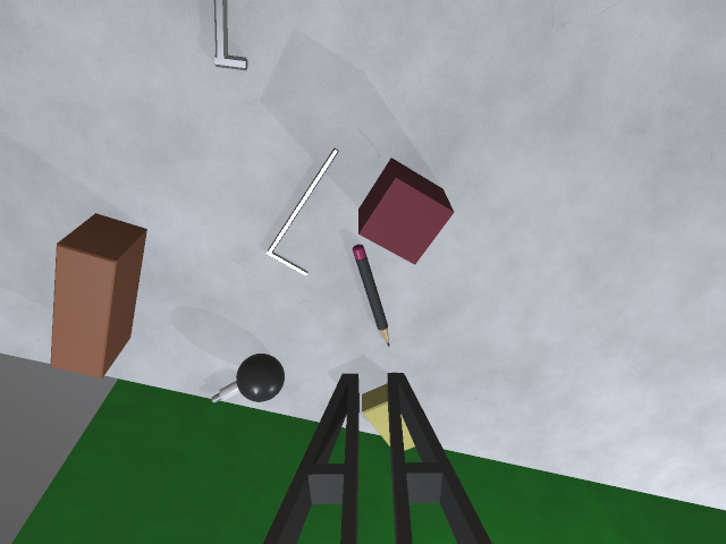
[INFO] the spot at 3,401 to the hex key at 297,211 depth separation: 120 centimetres
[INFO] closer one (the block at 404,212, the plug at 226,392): the block
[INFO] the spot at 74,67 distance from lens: 26 centimetres
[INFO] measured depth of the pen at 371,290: 32 centimetres
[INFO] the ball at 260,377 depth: 33 centimetres
